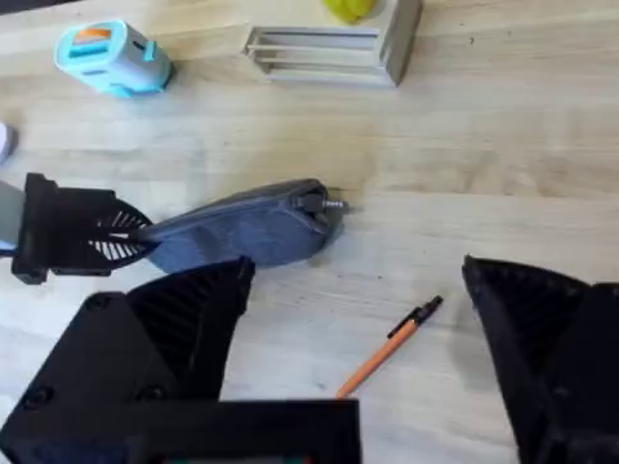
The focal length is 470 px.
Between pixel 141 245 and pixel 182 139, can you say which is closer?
pixel 141 245

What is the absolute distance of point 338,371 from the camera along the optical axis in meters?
0.487

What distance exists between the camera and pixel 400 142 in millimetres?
507

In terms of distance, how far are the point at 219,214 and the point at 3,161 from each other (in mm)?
564

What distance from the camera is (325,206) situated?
49.7 centimetres

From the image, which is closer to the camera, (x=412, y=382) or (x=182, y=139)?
(x=412, y=382)

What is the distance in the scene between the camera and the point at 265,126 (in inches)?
23.60

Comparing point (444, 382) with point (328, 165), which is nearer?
point (444, 382)

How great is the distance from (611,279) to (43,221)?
529 mm

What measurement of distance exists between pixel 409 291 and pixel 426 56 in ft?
0.863

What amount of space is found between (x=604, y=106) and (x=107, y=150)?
65.3 cm

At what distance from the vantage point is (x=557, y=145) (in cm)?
42.8

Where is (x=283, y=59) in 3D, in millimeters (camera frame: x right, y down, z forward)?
(-32, -212, 582)

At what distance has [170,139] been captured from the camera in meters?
0.673

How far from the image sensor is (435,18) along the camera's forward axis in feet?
1.704

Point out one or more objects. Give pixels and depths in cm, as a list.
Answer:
- bag [252, 230]: 49.9 cm
- orange pen [387, 344]: 46.0 cm

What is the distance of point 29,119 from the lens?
0.844 m

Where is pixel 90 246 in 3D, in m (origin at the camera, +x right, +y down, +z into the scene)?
(-0.220, 0.015, 0.502)
